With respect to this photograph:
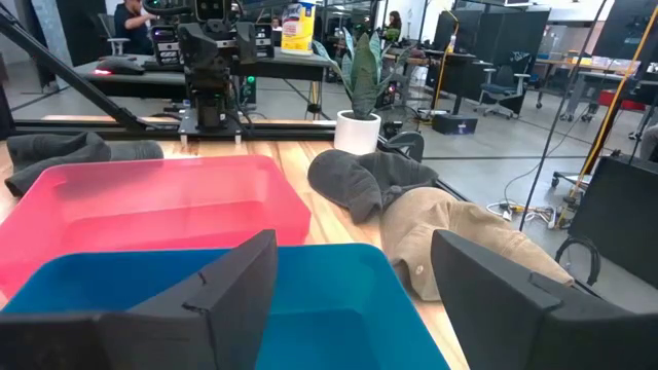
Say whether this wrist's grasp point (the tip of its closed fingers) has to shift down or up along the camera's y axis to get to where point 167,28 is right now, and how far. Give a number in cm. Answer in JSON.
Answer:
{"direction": "up", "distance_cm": 26.3}

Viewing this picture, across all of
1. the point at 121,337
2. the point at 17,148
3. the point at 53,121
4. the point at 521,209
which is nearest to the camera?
the point at 121,337

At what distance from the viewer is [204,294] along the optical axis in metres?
0.06

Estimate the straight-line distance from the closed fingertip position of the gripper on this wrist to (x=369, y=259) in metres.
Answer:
0.19

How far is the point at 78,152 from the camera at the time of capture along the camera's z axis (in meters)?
0.46

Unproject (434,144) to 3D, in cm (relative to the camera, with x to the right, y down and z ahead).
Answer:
(130.5, -52.0, 402.2)

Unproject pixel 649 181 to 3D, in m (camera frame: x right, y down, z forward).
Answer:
(1.795, -0.034, 1.835)

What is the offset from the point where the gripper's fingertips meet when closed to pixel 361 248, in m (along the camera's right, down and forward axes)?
(0.020, 0.035, 0.182)

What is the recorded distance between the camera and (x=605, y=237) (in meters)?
2.07

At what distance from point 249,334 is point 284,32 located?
1206mm

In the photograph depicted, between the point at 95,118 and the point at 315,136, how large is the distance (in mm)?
474

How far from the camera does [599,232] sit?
6.848 feet

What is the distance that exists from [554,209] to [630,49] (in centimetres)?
126.1

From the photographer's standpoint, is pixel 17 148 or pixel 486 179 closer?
pixel 17 148

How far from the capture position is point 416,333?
9.10 inches

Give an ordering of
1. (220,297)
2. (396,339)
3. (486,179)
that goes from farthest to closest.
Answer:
(486,179)
(396,339)
(220,297)

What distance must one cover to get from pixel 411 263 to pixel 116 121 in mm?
677

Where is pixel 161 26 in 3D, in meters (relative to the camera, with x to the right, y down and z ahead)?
(-0.250, -0.245, 0.502)

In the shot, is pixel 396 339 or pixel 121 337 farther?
pixel 396 339

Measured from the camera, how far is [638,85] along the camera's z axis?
224.4cm

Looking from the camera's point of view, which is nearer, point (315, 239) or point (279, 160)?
point (315, 239)

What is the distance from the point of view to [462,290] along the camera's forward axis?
87 millimetres

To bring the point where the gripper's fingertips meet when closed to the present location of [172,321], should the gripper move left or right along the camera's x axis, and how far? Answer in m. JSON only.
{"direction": "left", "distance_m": 0.032}

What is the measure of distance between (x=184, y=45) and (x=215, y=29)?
2.13 inches

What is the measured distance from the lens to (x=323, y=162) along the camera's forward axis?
56.4 cm

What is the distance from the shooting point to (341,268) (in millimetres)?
298

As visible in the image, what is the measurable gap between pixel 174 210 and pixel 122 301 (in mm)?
193
